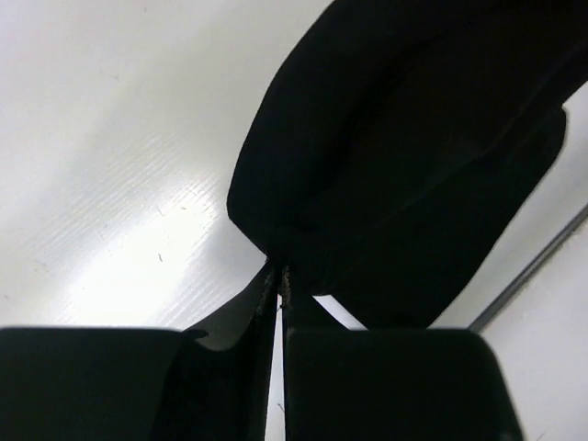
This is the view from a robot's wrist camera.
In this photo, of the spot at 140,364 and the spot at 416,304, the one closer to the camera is the spot at 140,364.
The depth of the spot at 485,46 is 198 mm.
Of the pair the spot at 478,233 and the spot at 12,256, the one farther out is the spot at 478,233.
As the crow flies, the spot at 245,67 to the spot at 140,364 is 339 mm.
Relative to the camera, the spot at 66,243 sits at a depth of 311 mm.
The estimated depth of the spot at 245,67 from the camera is 331 mm.
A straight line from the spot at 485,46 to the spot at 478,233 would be 221 mm long.
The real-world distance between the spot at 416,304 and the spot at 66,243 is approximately 333 mm.
